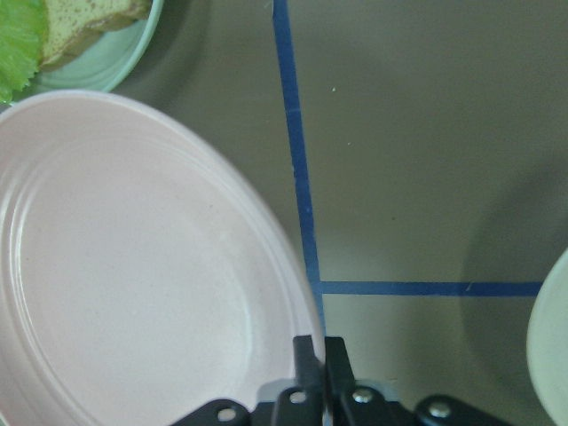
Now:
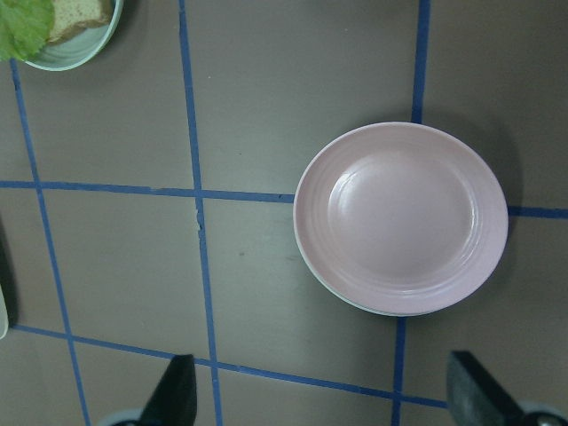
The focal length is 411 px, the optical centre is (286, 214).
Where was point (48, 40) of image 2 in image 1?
[42, 62]
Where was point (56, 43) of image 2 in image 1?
[57, 66]
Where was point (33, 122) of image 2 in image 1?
hidden
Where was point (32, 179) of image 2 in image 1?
hidden
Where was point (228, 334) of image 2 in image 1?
out of view
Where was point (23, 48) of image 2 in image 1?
[4, 81]
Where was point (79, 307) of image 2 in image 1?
out of view
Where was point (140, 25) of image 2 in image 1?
[198, 14]
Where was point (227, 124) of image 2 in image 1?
[369, 170]
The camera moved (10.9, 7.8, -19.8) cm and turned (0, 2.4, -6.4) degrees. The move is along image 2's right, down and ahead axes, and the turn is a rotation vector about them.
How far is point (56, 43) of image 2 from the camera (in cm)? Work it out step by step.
Match in image 1: (57, 66)
Lens distortion: small
Corrected for the turn = (57, 66) rotated by (0, -2.4, 6.4) degrees = (53, 36)
Disparity in y = 36 - 43 = -7 px, too small to triangulate
Depth by eye ≈ 47.0 cm
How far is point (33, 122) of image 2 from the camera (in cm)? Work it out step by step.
Match in image 1: hidden, so can't triangulate
Depth by eye ≈ 52.9 cm
